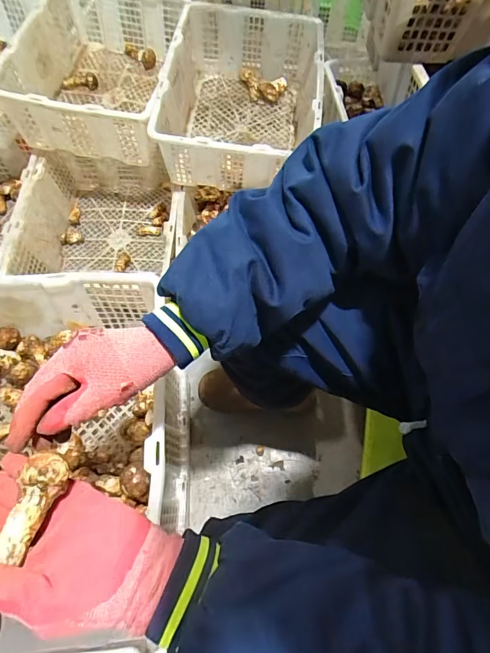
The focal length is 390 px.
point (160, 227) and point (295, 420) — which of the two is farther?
point (160, 227)

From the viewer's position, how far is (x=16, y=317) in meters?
0.613

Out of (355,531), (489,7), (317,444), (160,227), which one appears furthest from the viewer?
(160,227)

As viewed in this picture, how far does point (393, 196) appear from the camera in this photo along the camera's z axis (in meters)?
0.310

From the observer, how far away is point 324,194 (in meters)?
0.332

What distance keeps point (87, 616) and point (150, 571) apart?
0.043 meters

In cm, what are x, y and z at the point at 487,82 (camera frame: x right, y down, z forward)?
(14.7, -14.9, 22.6)

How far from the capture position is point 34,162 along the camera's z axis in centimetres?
91.6

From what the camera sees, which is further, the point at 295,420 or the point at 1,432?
the point at 295,420

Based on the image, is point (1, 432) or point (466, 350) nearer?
point (466, 350)

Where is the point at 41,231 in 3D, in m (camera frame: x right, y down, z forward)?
(-0.495, -0.234, 0.940)

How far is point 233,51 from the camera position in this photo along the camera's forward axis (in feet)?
3.172

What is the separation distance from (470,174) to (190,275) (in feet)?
0.720

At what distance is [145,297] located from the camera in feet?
1.881

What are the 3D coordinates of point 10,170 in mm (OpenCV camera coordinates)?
(-659, -440, 1079)

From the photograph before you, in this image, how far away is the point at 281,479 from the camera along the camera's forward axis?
2.630 feet

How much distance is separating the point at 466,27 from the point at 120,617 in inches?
32.21

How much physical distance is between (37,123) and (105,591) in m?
0.946

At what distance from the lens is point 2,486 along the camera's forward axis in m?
0.301

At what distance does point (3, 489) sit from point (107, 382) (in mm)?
104

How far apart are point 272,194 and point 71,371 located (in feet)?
0.757

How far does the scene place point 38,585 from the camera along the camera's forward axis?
262 mm

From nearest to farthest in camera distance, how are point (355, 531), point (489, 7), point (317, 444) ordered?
point (355, 531), point (489, 7), point (317, 444)
